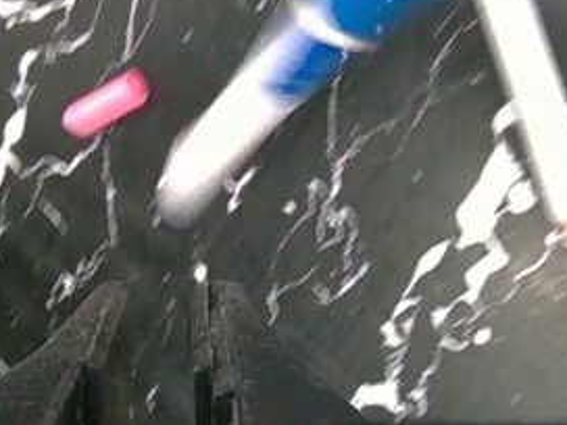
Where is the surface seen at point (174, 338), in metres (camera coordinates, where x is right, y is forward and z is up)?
(-0.040, 0.324, -0.045)

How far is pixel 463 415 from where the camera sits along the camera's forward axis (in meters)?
0.280

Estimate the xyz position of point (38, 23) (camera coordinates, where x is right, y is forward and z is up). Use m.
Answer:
(-0.092, 0.332, 0.071)

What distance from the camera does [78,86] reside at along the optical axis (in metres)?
0.328

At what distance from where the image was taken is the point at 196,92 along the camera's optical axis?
305mm

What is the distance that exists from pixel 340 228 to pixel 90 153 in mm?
101

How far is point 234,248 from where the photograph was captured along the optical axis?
0.307 meters

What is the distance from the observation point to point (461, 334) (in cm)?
27.6

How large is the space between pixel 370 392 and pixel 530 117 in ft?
0.330

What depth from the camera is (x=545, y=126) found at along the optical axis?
253 mm

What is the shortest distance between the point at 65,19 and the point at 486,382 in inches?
7.57

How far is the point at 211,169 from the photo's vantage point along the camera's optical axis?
0.300 meters

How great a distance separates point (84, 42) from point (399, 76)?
0.120 m

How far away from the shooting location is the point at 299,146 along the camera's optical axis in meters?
0.291

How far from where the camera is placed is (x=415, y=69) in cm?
27.1

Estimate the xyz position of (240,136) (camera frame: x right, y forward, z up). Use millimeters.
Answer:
(-14, 288, 24)

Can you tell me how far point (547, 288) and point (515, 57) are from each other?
0.066 metres

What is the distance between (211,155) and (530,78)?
4.04 inches
